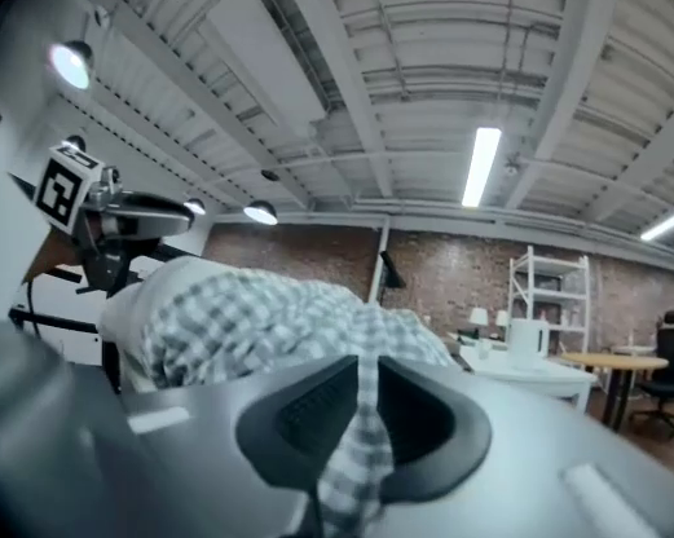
In camera coordinates, point x=446, y=180 has a depth of 2.5 m.
Point x=384, y=181 lies at roughly 2.6 m from the camera.
The distance from the camera to point x=496, y=291 comes out to 2.3 m.
From the viewpoint of this photo, point x=463, y=110 is 1.4 m away.
From where the picture was taken, point x=346, y=171 is about 3.0 m away.
From the look of it, point x=197, y=171 is 3.6 m from the camera.
